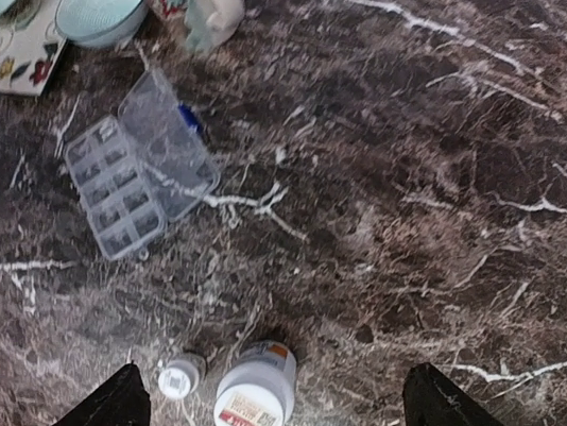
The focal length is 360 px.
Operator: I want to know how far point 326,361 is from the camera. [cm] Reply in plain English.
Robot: It's 28.4 cm away.
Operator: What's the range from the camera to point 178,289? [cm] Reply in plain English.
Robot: That's 30.0 cm.
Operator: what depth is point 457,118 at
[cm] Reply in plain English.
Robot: 31.2 cm, roughly.
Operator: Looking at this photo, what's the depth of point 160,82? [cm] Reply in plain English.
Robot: Roughly 33.3 cm from the viewpoint.
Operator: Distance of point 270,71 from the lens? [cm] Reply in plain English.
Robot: Somewhere near 32.9 cm.
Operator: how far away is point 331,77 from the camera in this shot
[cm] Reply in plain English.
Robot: Estimated at 32.5 cm.
